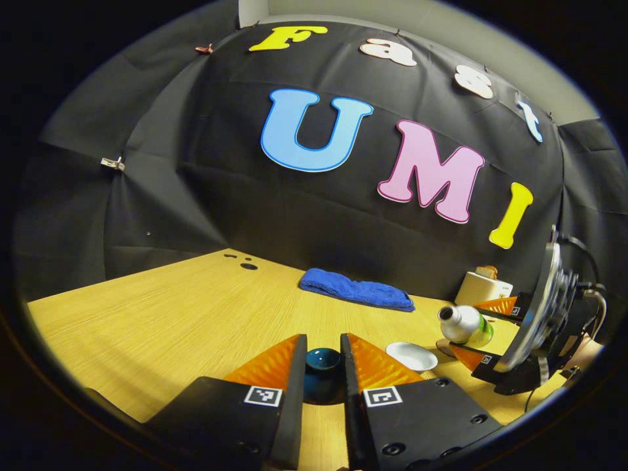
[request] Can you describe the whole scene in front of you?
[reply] A light wood table stands in front of a black fabric backdrop with large colourful letters spelling 'Fast UMI'. My gripper, with orange fingers, is around a small dark teal cup, and a folded blue cloth and a small white dish lie on the table. On the right, another gripper with orange fingers is by a silver and green bottle.
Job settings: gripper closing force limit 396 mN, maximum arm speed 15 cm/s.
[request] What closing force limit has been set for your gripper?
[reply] The gripper closing force limit is set to 396 mN.
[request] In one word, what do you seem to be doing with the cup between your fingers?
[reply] Grasping
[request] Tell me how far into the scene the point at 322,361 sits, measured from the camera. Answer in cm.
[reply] Somewhere near 11 cm.
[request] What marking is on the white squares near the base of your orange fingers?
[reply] Each white square has a black-and-white fiducial marker pattern on it.
